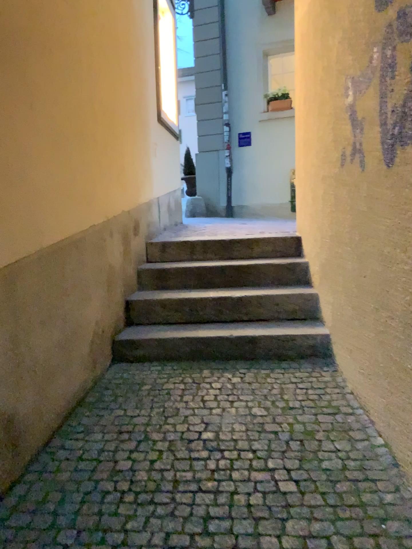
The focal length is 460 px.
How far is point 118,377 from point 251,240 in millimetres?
1668

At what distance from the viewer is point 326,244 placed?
281 cm

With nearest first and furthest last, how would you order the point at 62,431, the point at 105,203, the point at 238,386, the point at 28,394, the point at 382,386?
the point at 28,394 → the point at 382,386 → the point at 62,431 → the point at 238,386 → the point at 105,203

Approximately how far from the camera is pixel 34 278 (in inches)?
69.1

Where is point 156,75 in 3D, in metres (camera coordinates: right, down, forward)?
(-0.43, -1.72, 4.05)

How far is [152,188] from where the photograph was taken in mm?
3879

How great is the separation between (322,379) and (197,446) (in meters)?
0.88

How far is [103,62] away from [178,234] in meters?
1.72

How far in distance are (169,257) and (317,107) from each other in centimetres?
156

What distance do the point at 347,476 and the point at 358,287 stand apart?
840mm

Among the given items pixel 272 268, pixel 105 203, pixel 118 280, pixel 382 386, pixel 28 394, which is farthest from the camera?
pixel 272 268

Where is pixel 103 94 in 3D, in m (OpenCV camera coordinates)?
(-0.58, -0.98, 2.58)

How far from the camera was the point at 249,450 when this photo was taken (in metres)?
1.78

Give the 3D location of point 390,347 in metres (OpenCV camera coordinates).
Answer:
(0.69, 0.29, 1.69)

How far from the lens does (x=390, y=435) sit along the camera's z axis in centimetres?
173

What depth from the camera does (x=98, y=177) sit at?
2.53 metres

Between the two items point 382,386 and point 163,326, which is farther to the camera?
point 163,326

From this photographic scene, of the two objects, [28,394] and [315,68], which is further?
[315,68]

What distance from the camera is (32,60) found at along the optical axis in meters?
1.75

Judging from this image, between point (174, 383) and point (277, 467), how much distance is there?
0.90 metres

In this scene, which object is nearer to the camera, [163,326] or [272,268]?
[163,326]

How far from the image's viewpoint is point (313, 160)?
9.91 ft

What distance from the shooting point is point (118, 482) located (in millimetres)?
1603
